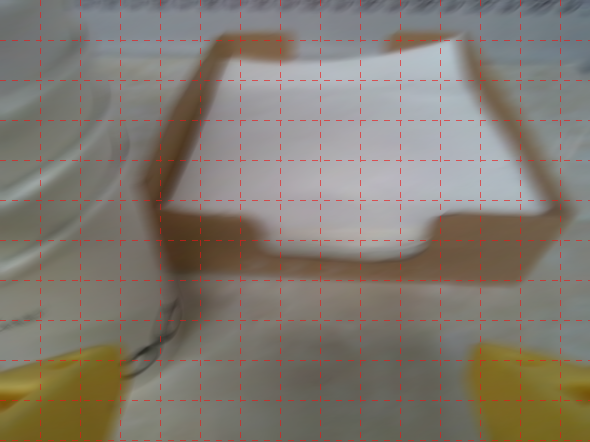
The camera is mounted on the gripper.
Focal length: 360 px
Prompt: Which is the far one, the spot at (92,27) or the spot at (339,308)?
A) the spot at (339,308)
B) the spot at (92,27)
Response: B

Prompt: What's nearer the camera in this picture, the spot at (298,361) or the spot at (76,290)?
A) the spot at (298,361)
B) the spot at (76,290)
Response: B

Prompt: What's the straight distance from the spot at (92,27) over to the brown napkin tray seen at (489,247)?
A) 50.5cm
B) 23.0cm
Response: A

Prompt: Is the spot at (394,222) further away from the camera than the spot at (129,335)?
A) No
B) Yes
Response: B

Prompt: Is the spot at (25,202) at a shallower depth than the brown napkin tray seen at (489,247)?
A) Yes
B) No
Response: A

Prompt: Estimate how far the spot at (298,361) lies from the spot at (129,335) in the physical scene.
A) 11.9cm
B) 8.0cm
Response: B

